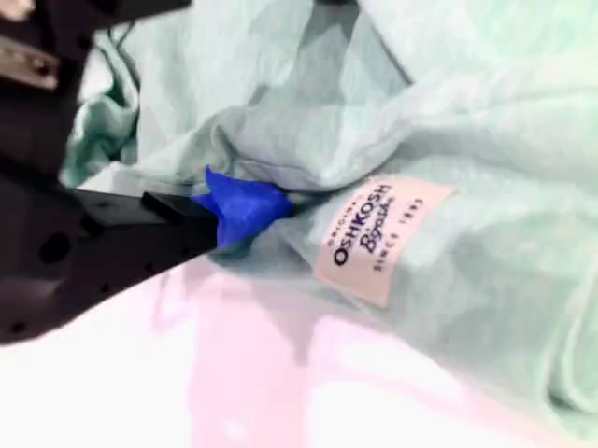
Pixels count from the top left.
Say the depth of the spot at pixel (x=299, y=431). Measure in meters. 0.102 m
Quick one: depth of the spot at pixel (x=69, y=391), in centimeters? 21.3 cm
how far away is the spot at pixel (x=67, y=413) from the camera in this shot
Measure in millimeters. 216 mm
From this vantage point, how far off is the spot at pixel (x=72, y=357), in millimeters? 209 mm
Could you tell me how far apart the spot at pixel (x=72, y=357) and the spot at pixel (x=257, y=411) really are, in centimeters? 15.3 cm
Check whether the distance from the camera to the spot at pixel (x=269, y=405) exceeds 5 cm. yes
